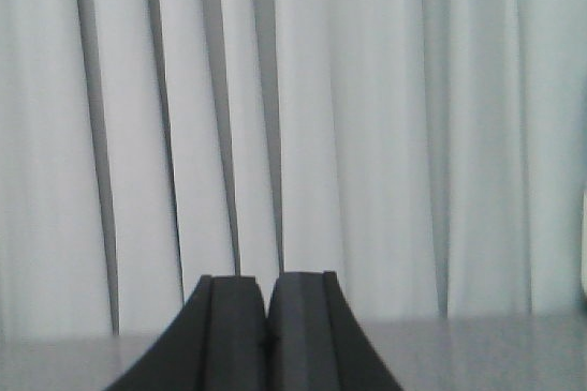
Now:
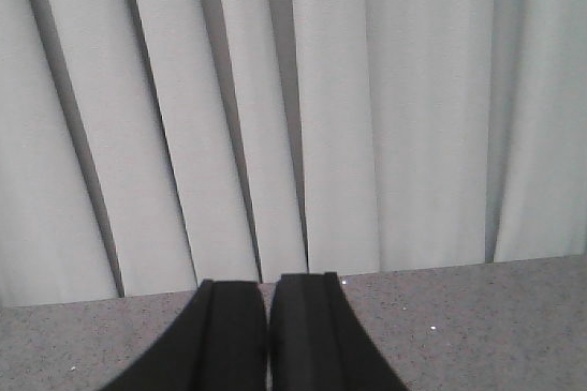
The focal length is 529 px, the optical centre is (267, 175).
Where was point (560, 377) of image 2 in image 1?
[496, 378]
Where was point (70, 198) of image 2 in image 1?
[87, 232]
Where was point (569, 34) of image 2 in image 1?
[487, 125]
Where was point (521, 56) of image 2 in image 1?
[453, 139]
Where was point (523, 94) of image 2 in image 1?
[457, 169]
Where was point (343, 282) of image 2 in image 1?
hidden
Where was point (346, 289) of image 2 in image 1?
hidden
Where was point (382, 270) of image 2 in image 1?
hidden
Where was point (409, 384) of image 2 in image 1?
hidden
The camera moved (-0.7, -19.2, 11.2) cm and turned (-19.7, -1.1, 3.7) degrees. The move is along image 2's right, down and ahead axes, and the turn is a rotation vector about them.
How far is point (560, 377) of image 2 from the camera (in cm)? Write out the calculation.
Same point in image 1: (496, 378)
Lens distortion: small
With the camera's turn undone = (496, 378) rotated by (19.7, 1.1, -3.7) degrees = (500, 174)
Disparity in y = 174 - 377 = -203 px
Pixels from centre = 174 - 175 = -1 px
Depth = (focal length * move down - pixels from centre * move ahead) / disparity = (529 * (-19.2) - (-1) * 11.2) / (-203) = (-10156.8 - (-11.2)) / (-203) = -10145.6 / (-203) = 50.0 cm
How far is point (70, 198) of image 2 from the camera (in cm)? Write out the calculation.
Same point in image 1: (87, 232)
Lens distortion: small
With the camera's turn undone = (87, 232) rotated by (19.7, 1.1, -3.7) degrees = (93, 59)
Disparity in y = 59 - 198 = -139 px
Pixels from centre = 59 - 175 = -116 px
Depth = (focal length * move down - pixels from centre * move ahead) / disparity = (529 * (-19.2) - (-116) * 11.2) / (-139) = (-10156.8 - (-1299.2)) / (-139) = -8857.6 / (-139) = 63.7 cm
